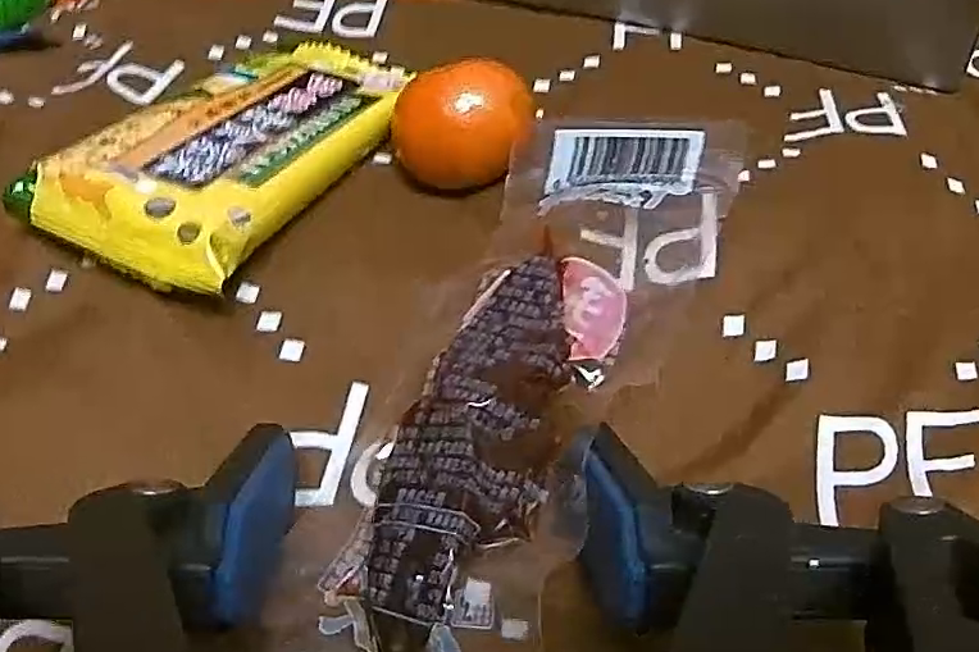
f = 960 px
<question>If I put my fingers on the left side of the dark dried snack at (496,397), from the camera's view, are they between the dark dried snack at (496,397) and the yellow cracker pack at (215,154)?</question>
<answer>Yes</answer>
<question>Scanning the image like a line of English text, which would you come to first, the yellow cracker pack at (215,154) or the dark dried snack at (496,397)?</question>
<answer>The yellow cracker pack</answer>
